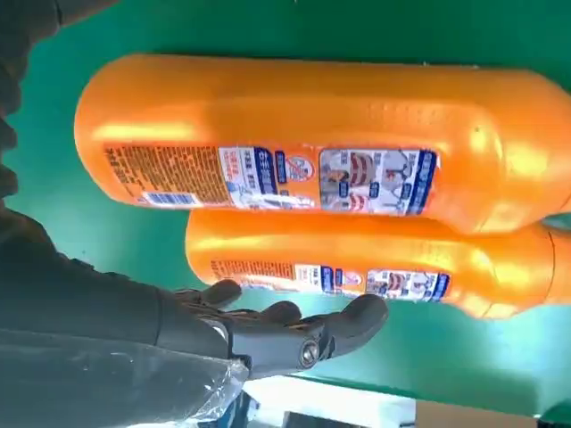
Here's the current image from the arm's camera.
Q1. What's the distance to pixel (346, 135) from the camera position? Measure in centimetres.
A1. 16.9 cm

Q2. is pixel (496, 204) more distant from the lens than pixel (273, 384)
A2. nope

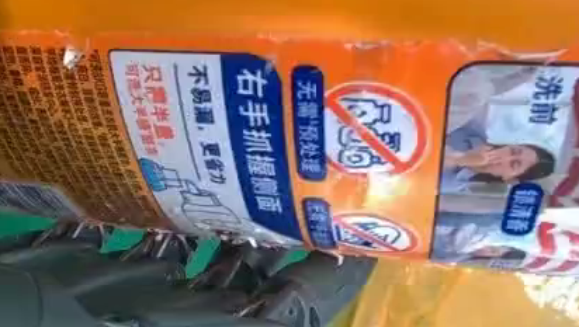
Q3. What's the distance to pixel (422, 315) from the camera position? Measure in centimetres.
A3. 38.2 cm

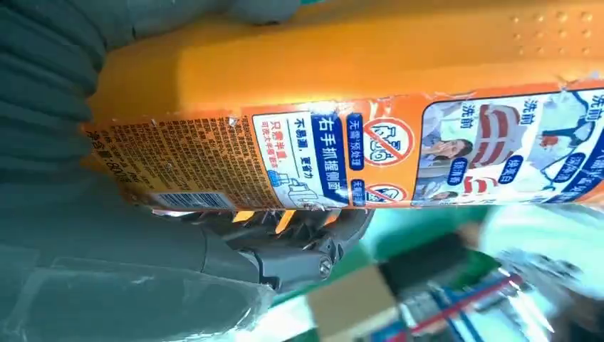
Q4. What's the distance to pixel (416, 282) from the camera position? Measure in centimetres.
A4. 78.8 cm

